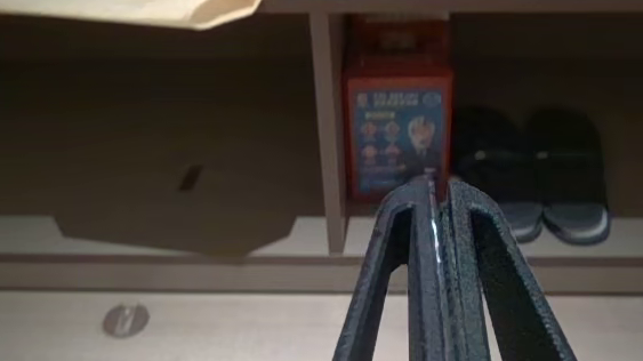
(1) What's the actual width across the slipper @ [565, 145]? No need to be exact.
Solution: roughly 10 cm
